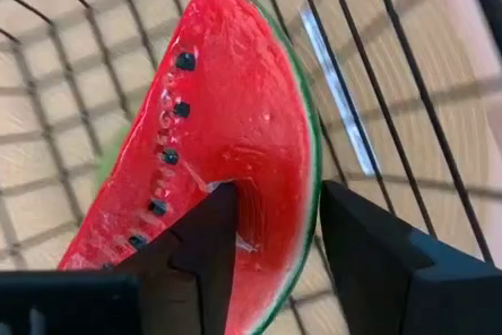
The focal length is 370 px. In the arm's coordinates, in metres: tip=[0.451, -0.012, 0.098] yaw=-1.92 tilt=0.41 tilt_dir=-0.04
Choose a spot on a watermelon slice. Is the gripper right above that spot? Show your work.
Watermelon slice: at (225, 125)
Spot straight below the gripper: (276, 199)
Error right in the picture: about -0.015 m
Error up in the picture: about 0.022 m
Picture right, in the arm's axes = (cos(yaw), sin(yaw)) = (cos(-1.92), sin(-1.92)) = (-0.342, -0.940)
Picture up, in the arm's axes = (-sin(yaw), cos(yaw)) = (0.940, -0.342)
Move = error right * picture right + error up * picture up = -0.015 * (-0.342, -0.940) + 0.022 * (0.940, -0.342) = (0.026, 0.007) m
New position = tip + move = (0.451, -0.012) + (0.026, 0.007) = (0.477, -0.005) m
Distance to move = sqrt(0.026^2 + 0.007^2) = 0.027 m
Lined up (within 0.02 m)? 0.027 >= 0.02, so no
